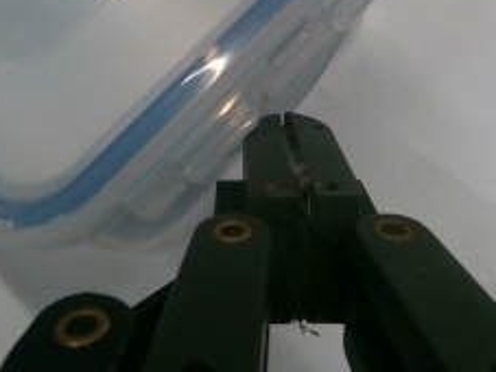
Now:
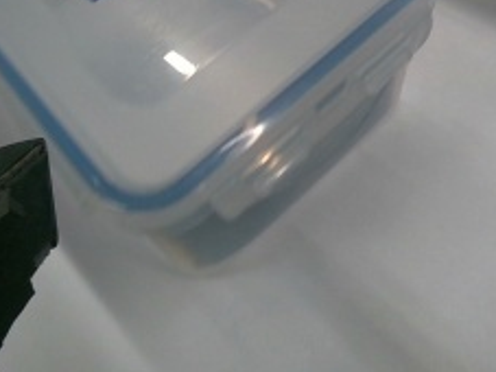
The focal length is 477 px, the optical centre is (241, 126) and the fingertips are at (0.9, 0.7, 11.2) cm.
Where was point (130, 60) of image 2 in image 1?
out of view
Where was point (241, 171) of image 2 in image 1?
[172, 151]
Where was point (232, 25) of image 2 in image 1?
out of view
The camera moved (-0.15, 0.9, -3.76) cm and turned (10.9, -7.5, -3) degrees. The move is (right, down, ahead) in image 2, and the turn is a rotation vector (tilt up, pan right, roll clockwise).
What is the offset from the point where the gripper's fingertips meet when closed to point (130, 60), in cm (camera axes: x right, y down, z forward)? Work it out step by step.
Same point in image 1: out of view, so can't triangulate
Depth ≈ 13.9 cm
Right of the camera = (x - centre x) * depth / focal length = (130 - 241) * 13.9 / 477 = -3.2 cm
Down from the camera = (y - centre y) * depth / focal length = (60 - 126) * 13.9 / 477 = -1.9 cm
Offset = (right, down, depth) - fingertips = (-3.2, -1.9, 13.9) - (0.9, 0.7, 11.2) = (-4.1, -2.6, 2.7) cm
Between the fingers? no
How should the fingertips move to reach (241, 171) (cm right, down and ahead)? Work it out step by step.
Same point in image 1: (172, 151)
Lens distortion: small
With the camera's turn undone = (172, 151) rotated by (-10.9, 7.5, 3) degrees = (230, 241)
Disparity in y = 241 - 171 = 70 px
Pixels from centre = 241 - 126 = 115 px
Depth = (focal length * move down - pixels from centre * move ahead) / disparity = (477 * 0.9 - 115 * (-3.76)) / 70 = (429.3 - (-432.4)) / 70 = 861.7 / 70 = 12.3 cm
Right of the camera = (x - centre x) * depth / focal length = (241 - 241) * 12.3 / 477 = 0.0 cm
Down from the camera = (y - centre y) * depth / focal length = (171 - 126) * 12.3 / 477 = 1.2 cm
Offset = (right, down, depth) - fingertips = (0.0, 1.2, 12.3) - (0.9, 0.7, 11.2) = (-0.9, 0.5, 1.1) cm
Between the fingers? maybe
